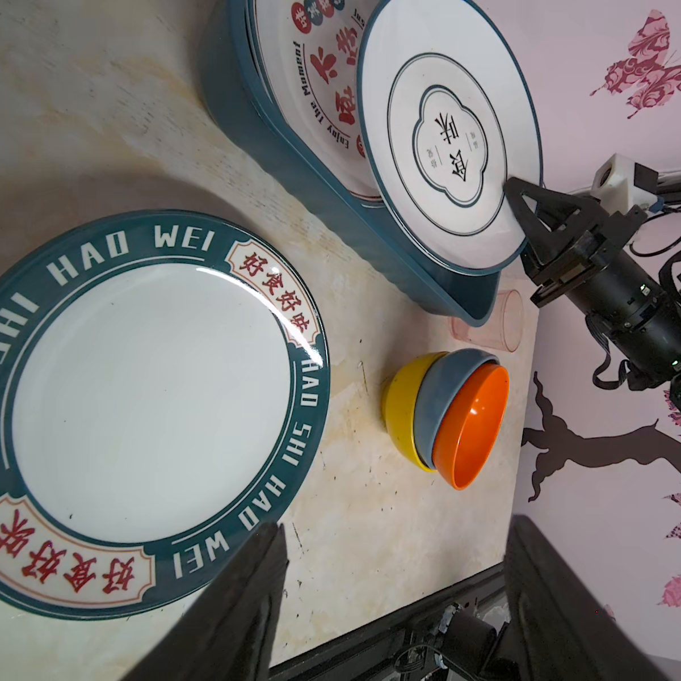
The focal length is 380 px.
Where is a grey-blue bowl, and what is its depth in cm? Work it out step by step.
Position in the image: (448, 374)
Edge pixels: (416, 445), (474, 348)
Span in the image = √((474 - 416)² + (445 - 348)²) = 113 px
Actual span ≈ 9.6 cm
Distance = focal length × actual span / span in the image = 380 × 9.6 / 113 = 32.3 cm
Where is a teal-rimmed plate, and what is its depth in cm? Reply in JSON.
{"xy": [122, 421], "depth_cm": 20.3}
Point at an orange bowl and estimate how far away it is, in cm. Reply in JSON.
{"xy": [452, 450], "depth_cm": 31.2}
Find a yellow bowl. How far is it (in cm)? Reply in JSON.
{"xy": [399, 400], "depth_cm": 35.7}
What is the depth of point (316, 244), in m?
0.317
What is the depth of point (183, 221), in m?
0.205
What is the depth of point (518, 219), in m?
0.332
